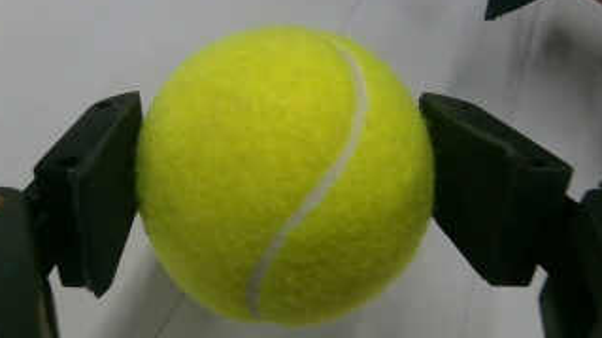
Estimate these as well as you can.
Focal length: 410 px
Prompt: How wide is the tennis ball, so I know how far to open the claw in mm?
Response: Approximately 64 mm.

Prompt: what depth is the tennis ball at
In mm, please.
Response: Approximately 74 mm.

